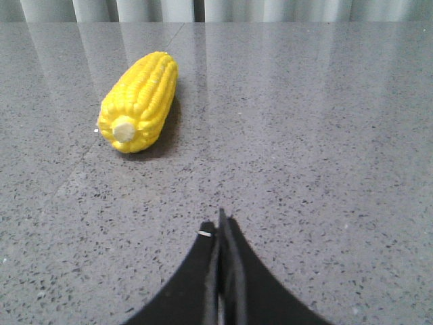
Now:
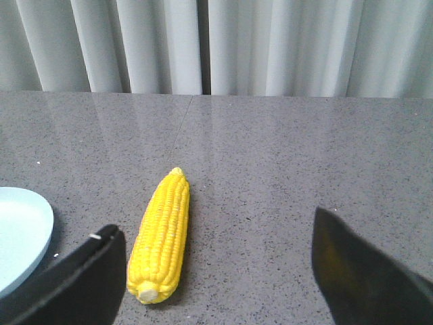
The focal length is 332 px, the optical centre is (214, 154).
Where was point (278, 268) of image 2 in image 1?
[277, 130]
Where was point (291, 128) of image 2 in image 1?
[291, 41]
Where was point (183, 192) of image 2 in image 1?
[169, 63]
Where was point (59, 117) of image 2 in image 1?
[39, 37]
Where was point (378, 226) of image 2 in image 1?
[390, 100]
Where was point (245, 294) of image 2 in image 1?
[240, 149]
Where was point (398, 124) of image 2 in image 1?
[405, 36]
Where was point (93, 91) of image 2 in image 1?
[78, 21]
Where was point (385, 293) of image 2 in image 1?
on the gripper
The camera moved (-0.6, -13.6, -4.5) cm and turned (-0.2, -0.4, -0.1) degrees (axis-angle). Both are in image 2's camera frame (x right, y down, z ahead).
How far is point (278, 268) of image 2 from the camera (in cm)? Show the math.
Match in image 1: (277, 130)
Lens distortion: small
Without the rotation = (277, 130) rotated by (0.2, 0.4, 0.1) degrees = (279, 129)
Parallax in y = 129 - 268 = -139 px
Pixels from centre = 129 - 154 = -25 px
Depth = (focal length × move down - pixels from centre × move ahead) / parallax = (332 × (-13.6) - (-25) × (-4.5)) / (-139) = (-4515.2 - 112.5) / (-139) = -4627.7 / (-139) = 33.3 cm
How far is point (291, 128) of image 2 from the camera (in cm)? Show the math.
Match in image 1: (291, 41)
Lens distortion: small
Without the rotation = (291, 41) rotated by (0.2, 0.4, 0.1) degrees = (294, 40)
Parallax in y = 40 - 128 = -88 px
Pixels from centre = 40 - 154 = -114 px
Depth = (focal length × move down - pixels from centre × move ahead) / parallax = (332 × (-13.6) - (-114) × (-4.5)) / (-88) = (-4515.2 - 513) / (-88) = -5028.2 / (-88) = 57.1 cm
